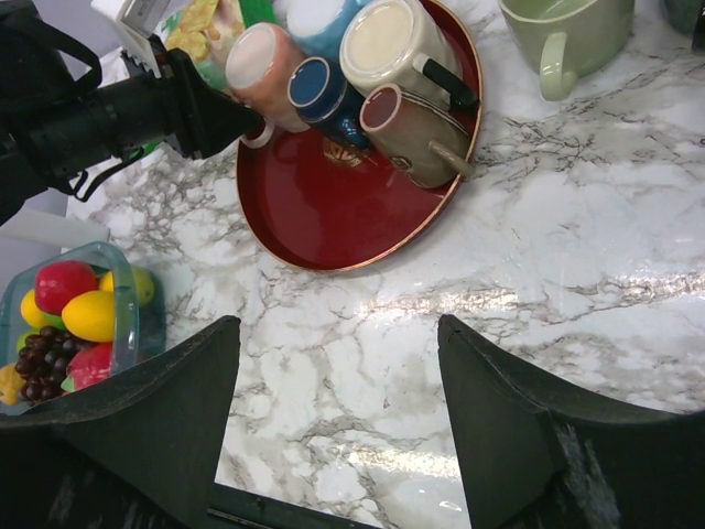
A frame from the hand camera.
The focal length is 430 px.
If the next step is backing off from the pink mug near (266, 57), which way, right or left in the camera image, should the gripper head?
Right.
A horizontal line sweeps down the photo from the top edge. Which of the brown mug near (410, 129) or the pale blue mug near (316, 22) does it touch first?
The pale blue mug.
